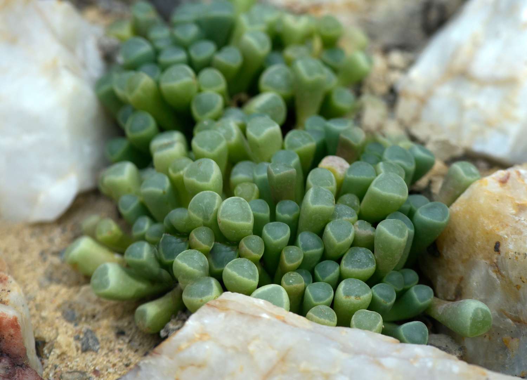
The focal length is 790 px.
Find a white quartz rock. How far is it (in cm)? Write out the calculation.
Position in the image: (287, 350)
Edges: (156, 348), (506, 377)
Span in the image = √((506 - 156)² + (377 - 348)²) = 351 px
True span ≈ 7.0 cm
Distance from the camera = focal length × true span / span in the image = 790 × 7.0 / 351 = 15.8 cm
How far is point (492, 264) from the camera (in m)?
0.181
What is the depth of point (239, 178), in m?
0.193
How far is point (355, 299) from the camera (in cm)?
17.1
